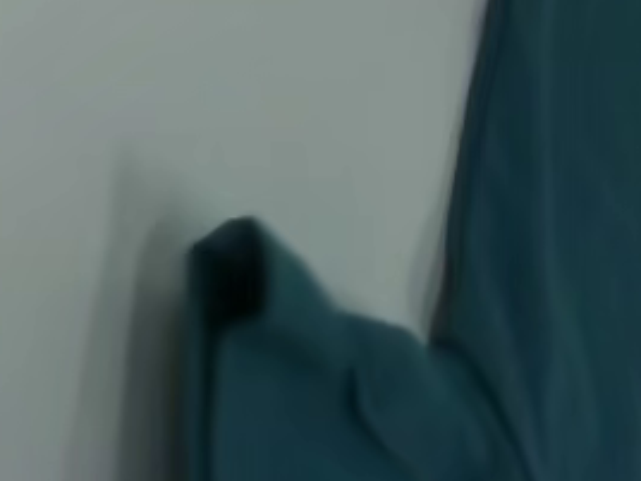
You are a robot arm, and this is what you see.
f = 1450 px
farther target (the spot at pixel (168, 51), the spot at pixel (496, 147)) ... the spot at pixel (496, 147)
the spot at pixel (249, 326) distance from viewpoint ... 0.239 m
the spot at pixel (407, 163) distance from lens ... 0.307 m
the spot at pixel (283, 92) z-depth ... 0.279 m
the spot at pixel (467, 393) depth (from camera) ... 0.289 m
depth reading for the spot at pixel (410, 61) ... 0.322 m
